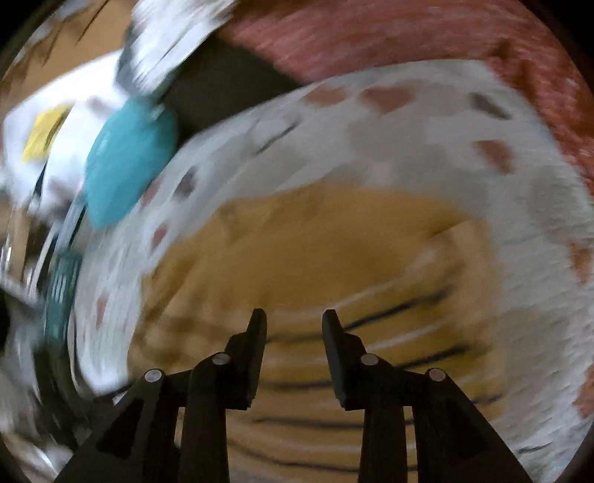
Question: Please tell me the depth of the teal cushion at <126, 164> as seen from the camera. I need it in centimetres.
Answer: About 41.8 centimetres from the camera.

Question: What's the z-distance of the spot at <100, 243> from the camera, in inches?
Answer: It's roughly 20.5 inches from the lens.

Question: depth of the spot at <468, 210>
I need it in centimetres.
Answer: Somewhere near 17.7 centimetres.

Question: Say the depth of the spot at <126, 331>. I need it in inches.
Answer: The depth is 12.3 inches.

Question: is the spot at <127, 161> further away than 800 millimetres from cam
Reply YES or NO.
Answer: NO

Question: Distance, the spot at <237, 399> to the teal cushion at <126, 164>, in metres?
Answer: They're about 0.591 metres apart.

